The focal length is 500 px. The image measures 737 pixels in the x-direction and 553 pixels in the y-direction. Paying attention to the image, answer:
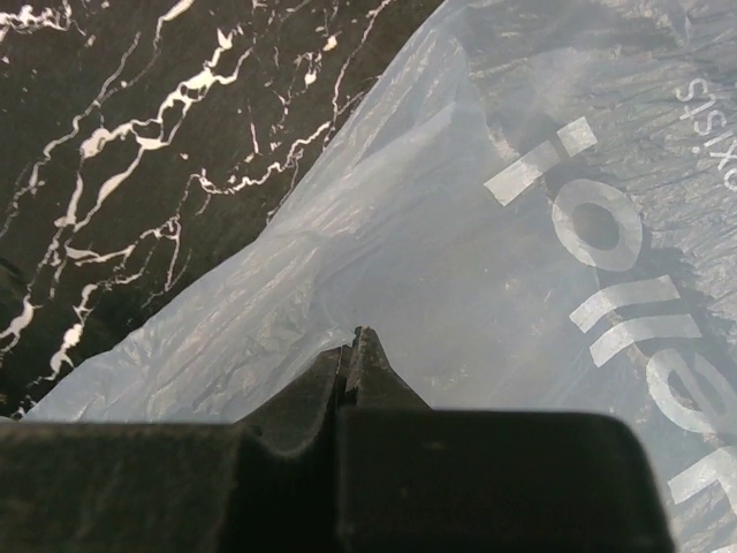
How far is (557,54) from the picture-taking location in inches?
9.44

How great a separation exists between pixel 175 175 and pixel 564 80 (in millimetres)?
209

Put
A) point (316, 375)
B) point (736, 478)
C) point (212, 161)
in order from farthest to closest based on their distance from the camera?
point (212, 161) → point (736, 478) → point (316, 375)

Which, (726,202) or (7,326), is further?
(7,326)

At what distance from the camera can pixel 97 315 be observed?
0.911 ft

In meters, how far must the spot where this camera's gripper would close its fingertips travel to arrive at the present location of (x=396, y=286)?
0.10

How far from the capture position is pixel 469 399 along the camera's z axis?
0.24 meters

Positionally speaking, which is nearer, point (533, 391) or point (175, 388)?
point (533, 391)

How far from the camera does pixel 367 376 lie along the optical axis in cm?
10.3

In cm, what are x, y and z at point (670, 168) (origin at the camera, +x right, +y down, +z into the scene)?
(13.6, -4.8, 22.0)

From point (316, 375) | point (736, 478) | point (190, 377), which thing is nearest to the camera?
point (316, 375)

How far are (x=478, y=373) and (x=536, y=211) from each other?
8.2cm

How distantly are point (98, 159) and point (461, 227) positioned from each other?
210 millimetres

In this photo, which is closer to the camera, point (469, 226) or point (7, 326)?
point (469, 226)

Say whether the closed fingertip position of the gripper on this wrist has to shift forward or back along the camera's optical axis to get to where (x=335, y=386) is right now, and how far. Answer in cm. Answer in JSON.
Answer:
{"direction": "back", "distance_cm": 5.0}

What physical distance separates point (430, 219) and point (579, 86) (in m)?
0.09

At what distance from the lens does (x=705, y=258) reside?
21.3 cm

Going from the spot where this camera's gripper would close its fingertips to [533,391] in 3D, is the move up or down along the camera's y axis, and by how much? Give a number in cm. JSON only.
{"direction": "down", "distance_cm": 3.5}

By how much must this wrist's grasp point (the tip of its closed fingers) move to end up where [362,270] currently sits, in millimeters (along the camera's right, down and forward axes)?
(2, -22, 101)

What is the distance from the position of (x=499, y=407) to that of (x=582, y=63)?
0.17 metres

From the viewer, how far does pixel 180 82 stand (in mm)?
286

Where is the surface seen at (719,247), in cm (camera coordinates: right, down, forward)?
(15.1, -1.3, 21.1)

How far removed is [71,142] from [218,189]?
98 mm

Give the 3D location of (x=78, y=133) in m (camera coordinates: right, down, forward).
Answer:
(-0.169, -0.084, 0.293)

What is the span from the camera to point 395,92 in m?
0.26

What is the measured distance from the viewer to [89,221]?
0.936ft

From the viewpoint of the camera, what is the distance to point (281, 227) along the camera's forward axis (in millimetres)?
262
